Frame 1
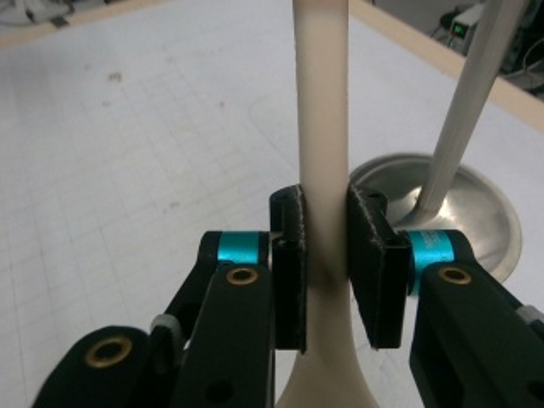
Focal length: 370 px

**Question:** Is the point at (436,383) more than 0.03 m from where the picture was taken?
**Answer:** Yes.

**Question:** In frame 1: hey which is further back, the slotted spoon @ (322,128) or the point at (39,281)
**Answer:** The point at (39,281).

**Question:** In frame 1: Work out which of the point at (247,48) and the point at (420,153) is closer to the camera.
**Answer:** The point at (420,153).

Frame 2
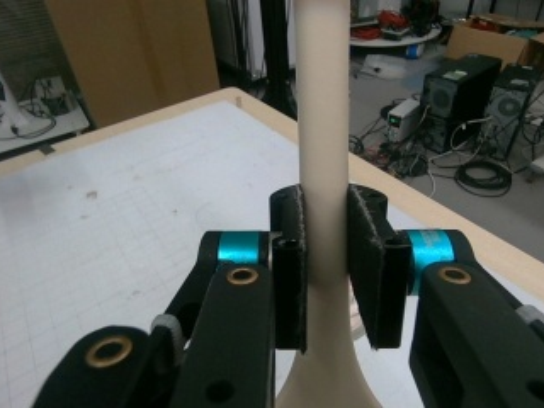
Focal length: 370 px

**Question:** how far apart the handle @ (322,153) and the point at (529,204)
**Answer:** Approx. 1.635 m.

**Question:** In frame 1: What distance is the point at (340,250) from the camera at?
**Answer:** Approx. 0.098 m.

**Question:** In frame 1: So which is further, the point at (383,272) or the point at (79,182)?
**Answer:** The point at (79,182).

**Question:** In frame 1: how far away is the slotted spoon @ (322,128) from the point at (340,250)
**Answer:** Approx. 0.032 m.

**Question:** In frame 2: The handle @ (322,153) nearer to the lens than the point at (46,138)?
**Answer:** Yes.

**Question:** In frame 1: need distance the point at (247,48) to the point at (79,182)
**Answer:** Approx. 0.276 m.

